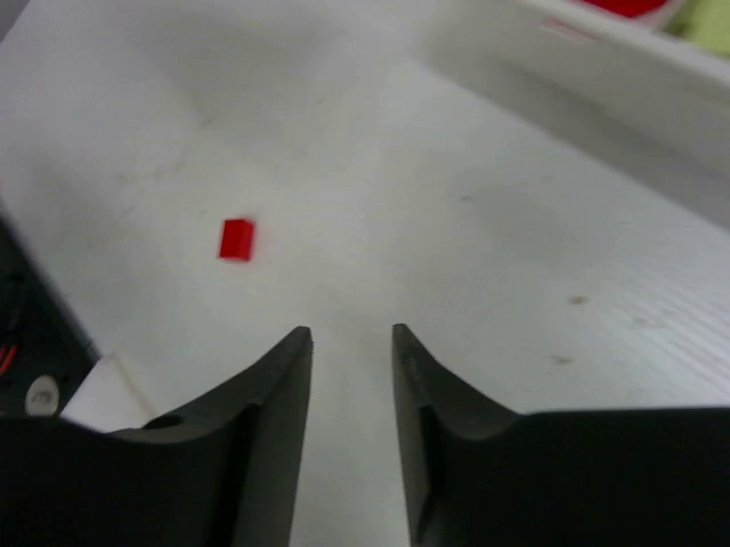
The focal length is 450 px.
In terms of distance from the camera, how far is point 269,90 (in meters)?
0.283

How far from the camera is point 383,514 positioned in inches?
8.16

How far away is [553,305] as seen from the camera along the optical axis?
0.197 m

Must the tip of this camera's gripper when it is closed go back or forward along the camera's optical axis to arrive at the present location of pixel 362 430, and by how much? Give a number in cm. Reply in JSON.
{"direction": "forward", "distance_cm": 7.0}

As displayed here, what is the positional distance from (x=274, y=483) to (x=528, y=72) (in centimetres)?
21.5

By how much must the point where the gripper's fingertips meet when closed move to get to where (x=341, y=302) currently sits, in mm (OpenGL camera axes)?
(-8, 6, -87)

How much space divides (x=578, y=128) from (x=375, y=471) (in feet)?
0.614

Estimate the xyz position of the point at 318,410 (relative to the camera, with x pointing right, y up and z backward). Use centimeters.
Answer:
(-2.5, -6.8, -22.9)

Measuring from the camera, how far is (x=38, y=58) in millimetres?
391

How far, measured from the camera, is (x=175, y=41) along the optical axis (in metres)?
0.327

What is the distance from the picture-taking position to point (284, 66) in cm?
28.3

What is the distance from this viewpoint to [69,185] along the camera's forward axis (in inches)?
13.42

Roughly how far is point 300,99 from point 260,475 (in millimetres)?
239

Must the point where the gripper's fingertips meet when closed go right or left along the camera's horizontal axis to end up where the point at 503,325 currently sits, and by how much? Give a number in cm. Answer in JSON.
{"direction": "right", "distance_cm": 6.7}

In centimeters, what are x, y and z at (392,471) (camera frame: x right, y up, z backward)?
(1.2, -9.1, -21.0)

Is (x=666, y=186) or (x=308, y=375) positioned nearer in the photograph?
(x=308, y=375)

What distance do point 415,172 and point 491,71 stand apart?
6.4cm

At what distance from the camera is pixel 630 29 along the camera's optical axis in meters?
0.147

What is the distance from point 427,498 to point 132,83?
0.370 metres

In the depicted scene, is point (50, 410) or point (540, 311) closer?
point (540, 311)

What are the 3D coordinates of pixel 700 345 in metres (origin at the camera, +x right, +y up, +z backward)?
(0.131, -0.027, -0.175)

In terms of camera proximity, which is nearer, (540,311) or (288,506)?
(288,506)

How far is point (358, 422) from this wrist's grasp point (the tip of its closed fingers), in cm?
8.8

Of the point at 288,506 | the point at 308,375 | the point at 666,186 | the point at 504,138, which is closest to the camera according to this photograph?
the point at 288,506

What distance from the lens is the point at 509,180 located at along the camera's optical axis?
0.216 metres

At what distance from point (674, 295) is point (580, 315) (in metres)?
0.037

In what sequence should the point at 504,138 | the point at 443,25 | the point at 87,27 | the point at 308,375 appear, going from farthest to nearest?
the point at 87,27
the point at 443,25
the point at 504,138
the point at 308,375
